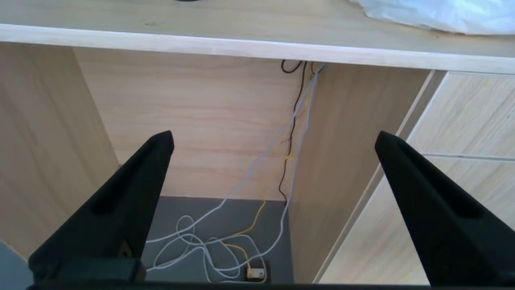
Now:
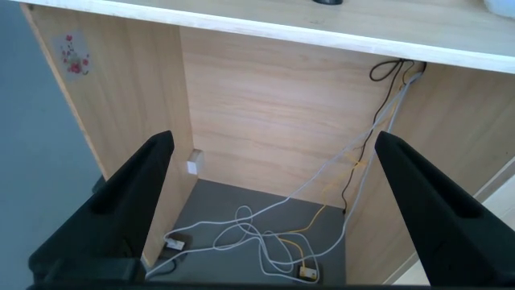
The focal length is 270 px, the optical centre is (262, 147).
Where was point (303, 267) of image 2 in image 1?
[250, 269]
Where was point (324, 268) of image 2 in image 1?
[271, 265]
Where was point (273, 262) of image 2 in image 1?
[219, 270]
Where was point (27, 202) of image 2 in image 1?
out of view
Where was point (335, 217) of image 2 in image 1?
[276, 212]
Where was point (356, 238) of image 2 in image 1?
[296, 230]
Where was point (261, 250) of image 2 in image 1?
[206, 259]
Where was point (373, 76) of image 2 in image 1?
[285, 68]
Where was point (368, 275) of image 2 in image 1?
[307, 267]
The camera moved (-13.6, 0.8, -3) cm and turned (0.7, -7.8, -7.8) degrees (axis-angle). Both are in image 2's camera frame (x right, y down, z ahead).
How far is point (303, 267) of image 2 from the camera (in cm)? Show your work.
Match in image 1: (250, 269)
Lens distortion: small
With the camera's turn undone = (250, 269) rotated by (-0.7, 7.8, 7.8) degrees = (270, 273)
Parallax in x = 270 - 303 = -33 px
Pixels from centre = 270 - 262 = 8 px
Depth = (focal length * move right - pixels from centre * move ahead) / parallax = (270 * (-13.6) - 8 * (-3)) / (-33) = (-3672 - (-24)) / (-33) = -3648 / (-33) = 110.5 cm
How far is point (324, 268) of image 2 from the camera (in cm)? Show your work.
Match in image 1: (271, 265)
Lens distortion: small
With the camera's turn undone = (271, 265) rotated by (-0.7, 7.8, 7.8) degrees = (292, 273)
Parallax in x = 292 - 324 = -32 px
Pixels from centre = 292 - 262 = 30 px
Depth = (focal length * move right - pixels from centre * move ahead) / parallax = (270 * (-13.6) - 30 * (-3)) / (-32) = (-3672 - (-90)) / (-32) = -3582 / (-32) = 111.9 cm
